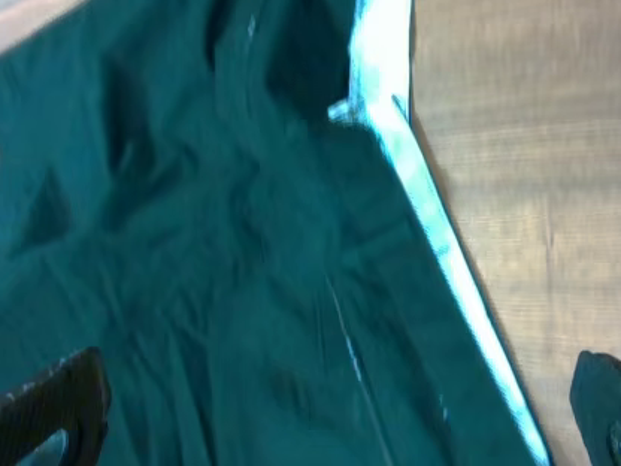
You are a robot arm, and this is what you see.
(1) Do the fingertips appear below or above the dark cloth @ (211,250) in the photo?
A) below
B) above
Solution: A) below
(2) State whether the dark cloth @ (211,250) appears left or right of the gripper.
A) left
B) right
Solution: A) left
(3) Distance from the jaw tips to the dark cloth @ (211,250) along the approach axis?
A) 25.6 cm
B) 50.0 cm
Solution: A) 25.6 cm
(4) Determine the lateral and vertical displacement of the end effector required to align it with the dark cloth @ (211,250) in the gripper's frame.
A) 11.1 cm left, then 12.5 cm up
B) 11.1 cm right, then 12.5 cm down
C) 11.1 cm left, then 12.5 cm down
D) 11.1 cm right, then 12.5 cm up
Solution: C) 11.1 cm left, then 12.5 cm down
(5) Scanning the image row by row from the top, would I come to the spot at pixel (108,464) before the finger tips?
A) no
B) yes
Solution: A) no
